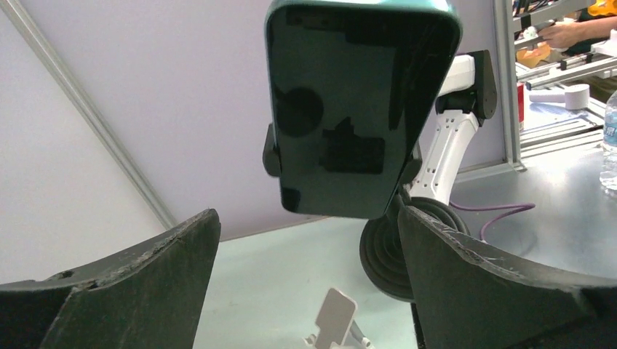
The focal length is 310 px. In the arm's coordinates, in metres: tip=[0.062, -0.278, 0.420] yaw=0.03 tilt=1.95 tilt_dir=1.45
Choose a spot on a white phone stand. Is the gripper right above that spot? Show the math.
White phone stand: at (339, 336)
Where the gripper would land: below the image
Error right in the image ~ -0.073 m
Error up in the image ~ 0.165 m
Image right, in the arm's axes = (cos(yaw), sin(yaw)) = (cos(0.03), sin(0.03)) = (1.000, 0.030)
Image up, in the arm's axes = (-sin(yaw), cos(yaw)) = (-0.030, 1.000)
Move = error right * image right + error up * image up = -0.073 * (1.000, 0.030) + 0.165 * (-0.030, 1.000) = (-0.078, 0.163) m
Target = tip + move = (0.062, -0.278) + (-0.078, 0.163) = (-0.016, -0.115) m
Distance to move = sqrt((-0.078)**2 + 0.163**2) = 0.181 m
Lined up (within 0.02 m)? 0.181 >= 0.02, so no
